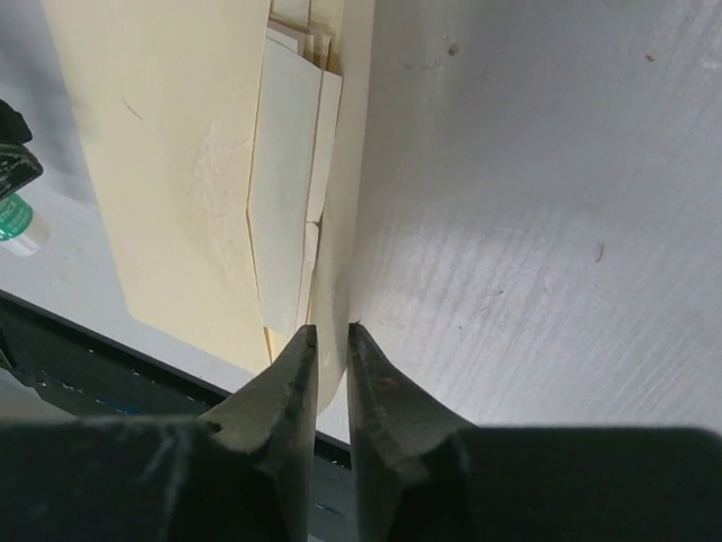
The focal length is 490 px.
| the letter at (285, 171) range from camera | 15.8 cm |
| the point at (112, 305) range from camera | 27.6 cm |
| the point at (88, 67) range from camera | 17.3 cm |
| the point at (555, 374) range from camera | 18.5 cm |
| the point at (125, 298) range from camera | 26.5 cm |
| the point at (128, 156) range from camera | 19.5 cm |
